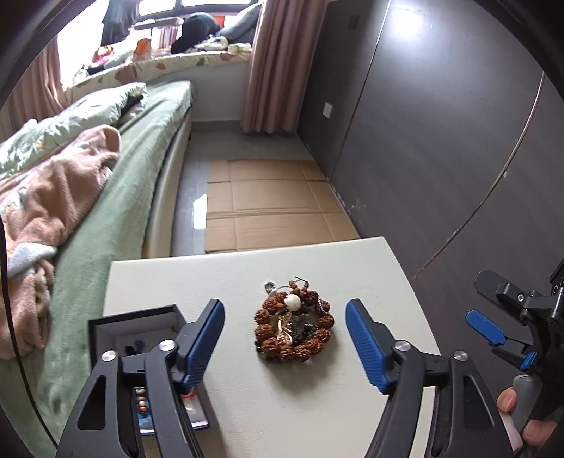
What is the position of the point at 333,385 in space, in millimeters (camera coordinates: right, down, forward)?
(54, 154, 198)

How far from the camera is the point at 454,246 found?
49.0cm

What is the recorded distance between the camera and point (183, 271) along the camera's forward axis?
25.5cm

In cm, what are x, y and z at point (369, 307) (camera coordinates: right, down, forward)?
(11.4, 8.2, 26.4)

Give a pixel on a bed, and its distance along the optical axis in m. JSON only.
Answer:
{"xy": [116, 184], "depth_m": 0.336}

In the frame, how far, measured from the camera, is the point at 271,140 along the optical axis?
1.433m

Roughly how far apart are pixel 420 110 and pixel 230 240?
862 millimetres

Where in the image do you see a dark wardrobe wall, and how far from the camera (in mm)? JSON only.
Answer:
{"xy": [440, 140], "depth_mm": 477}

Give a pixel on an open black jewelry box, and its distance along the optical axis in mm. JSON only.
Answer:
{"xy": [141, 338], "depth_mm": 186}

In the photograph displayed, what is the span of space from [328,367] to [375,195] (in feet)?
2.572

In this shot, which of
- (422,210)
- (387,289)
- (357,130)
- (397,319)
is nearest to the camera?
(397,319)

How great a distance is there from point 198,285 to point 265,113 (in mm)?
1419

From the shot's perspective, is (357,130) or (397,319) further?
(357,130)

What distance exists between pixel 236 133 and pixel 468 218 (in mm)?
1521

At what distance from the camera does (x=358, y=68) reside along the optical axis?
73.6 cm

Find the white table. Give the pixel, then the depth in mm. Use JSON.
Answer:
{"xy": [317, 260], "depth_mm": 301}

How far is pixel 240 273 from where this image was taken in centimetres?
26.8

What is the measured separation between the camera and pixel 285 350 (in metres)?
0.196

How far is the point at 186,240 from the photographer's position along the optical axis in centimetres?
80.1

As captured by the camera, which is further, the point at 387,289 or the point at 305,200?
the point at 305,200

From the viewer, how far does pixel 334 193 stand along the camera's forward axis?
1147 millimetres
